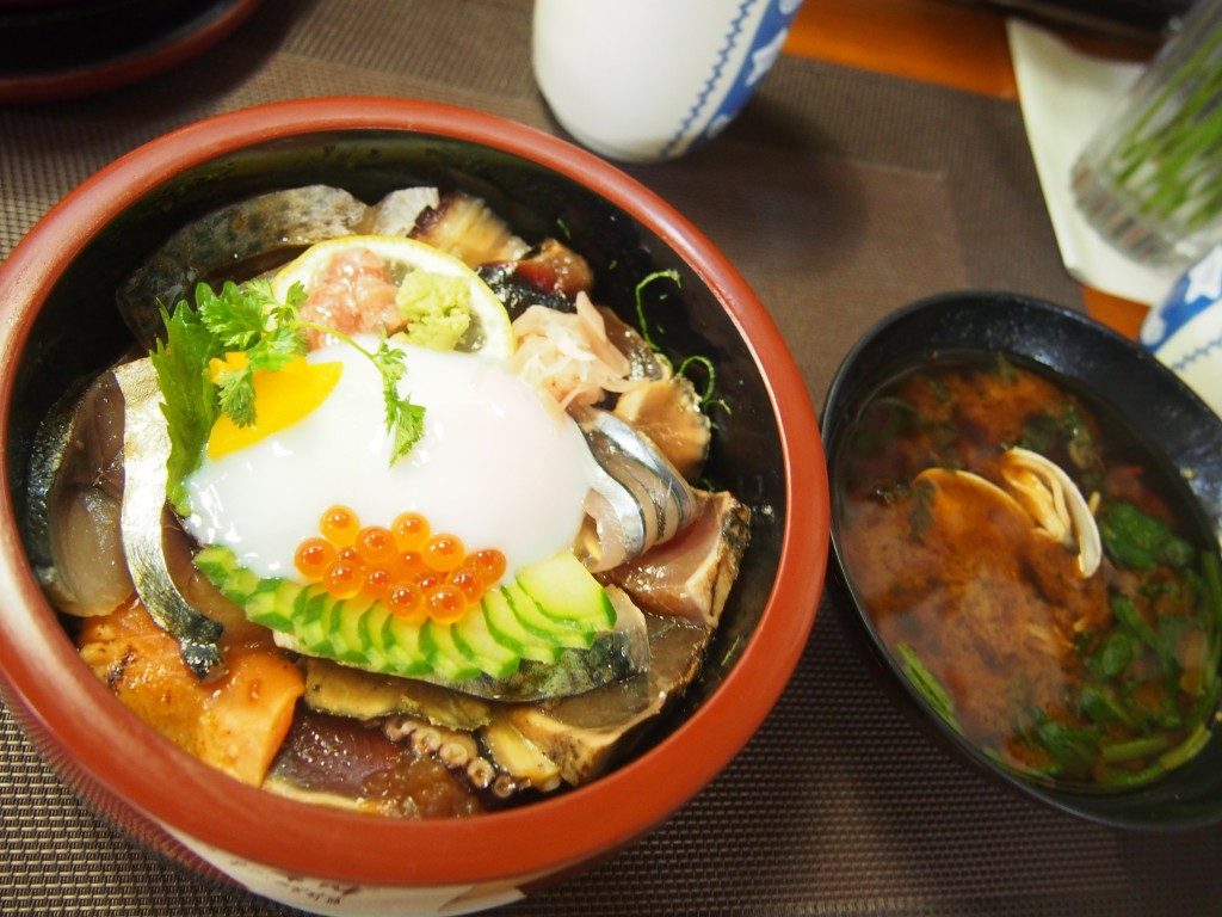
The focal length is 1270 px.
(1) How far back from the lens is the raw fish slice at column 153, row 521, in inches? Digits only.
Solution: 9.5
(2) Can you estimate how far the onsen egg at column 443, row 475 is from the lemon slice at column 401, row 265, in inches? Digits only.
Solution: 2.2
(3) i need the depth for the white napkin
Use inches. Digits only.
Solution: 17.2
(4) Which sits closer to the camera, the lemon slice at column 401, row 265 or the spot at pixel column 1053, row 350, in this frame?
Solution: lemon slice at column 401, row 265
